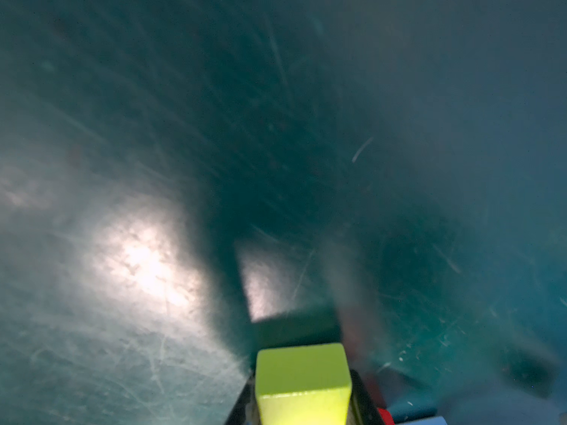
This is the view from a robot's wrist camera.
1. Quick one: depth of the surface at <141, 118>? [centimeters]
5.0 centimeters
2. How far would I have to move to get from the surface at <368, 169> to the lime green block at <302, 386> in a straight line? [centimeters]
6.4 centimeters
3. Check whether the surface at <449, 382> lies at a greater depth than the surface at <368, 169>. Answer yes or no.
yes
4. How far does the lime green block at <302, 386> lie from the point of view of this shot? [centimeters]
7.6 centimeters
